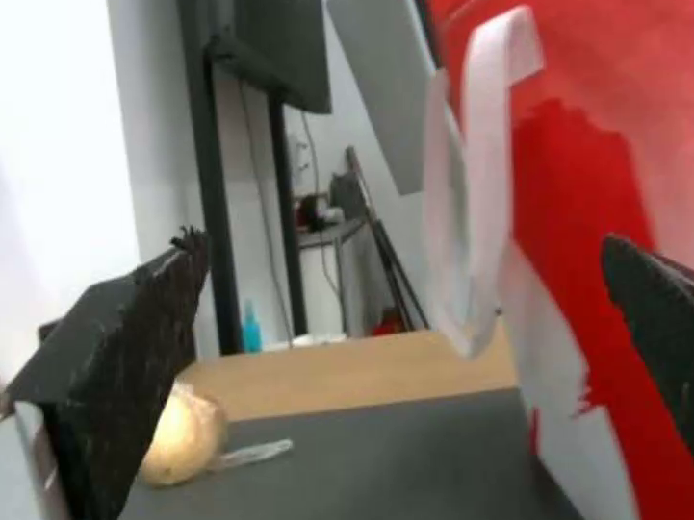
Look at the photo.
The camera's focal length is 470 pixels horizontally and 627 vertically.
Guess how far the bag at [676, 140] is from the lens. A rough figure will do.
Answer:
16 centimeters
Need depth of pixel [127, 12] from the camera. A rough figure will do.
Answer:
88 centimeters
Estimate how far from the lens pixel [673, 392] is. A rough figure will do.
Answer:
9 centimeters
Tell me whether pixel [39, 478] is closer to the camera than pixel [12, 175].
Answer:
yes
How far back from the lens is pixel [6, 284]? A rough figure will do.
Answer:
91 centimeters
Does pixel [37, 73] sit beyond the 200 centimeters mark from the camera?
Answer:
no
